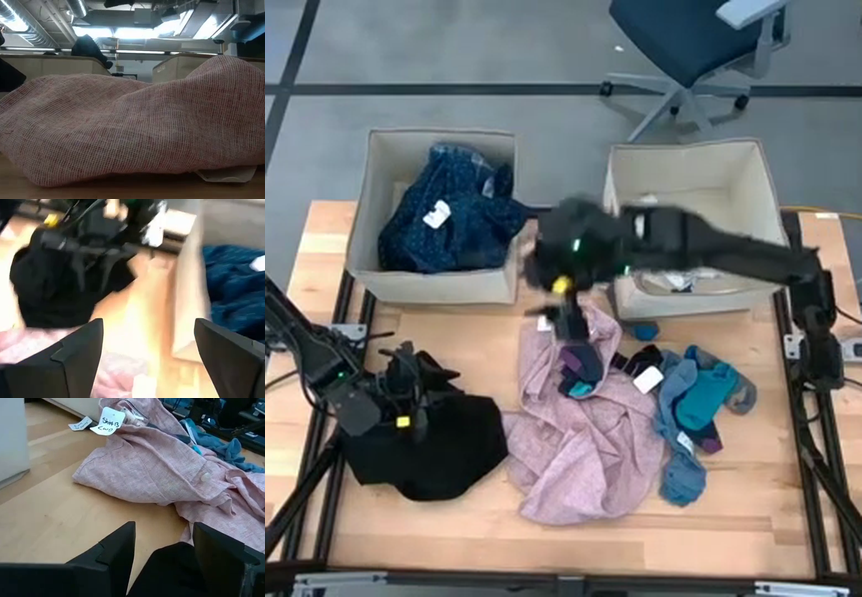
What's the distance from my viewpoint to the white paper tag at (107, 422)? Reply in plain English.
The estimated depth of the white paper tag at (107, 422) from the camera is 0.256 metres.

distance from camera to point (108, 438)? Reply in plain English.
The distance between the lens and point (108, 438) is 0.276 metres.

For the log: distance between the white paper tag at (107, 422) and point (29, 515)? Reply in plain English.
The white paper tag at (107, 422) and point (29, 515) are 0.157 metres apart.

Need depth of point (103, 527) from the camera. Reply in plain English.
Relative to the camera, point (103, 527) sits at a depth of 0.212 metres.

